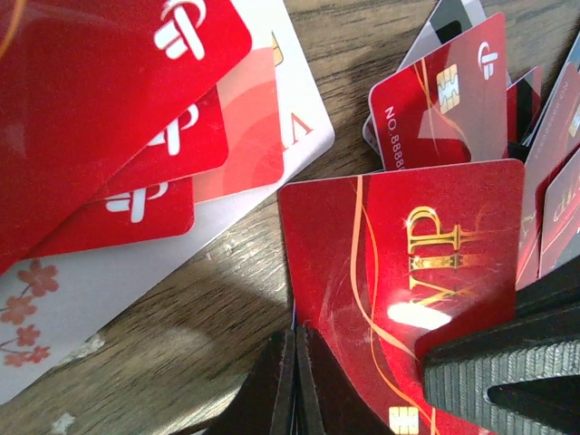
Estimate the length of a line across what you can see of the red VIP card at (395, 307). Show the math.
Real size ≈ 5.3 cm
Edges: (298, 318), (513, 294)
Size in the image = √((513 - 298)² + (318 - 294)²) = 216 px
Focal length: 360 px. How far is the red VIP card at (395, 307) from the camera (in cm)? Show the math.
Distance = focal length × real size / size in the image = 360 × 5.3 / 216 = 8.8 cm
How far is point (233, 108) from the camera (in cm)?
6.8
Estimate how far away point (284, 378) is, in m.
0.069
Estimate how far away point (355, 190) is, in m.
0.081
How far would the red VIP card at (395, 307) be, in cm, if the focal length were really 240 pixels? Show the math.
Distance = focal length × real size / size in the image = 240 × 5.3 / 216 = 5.9 cm
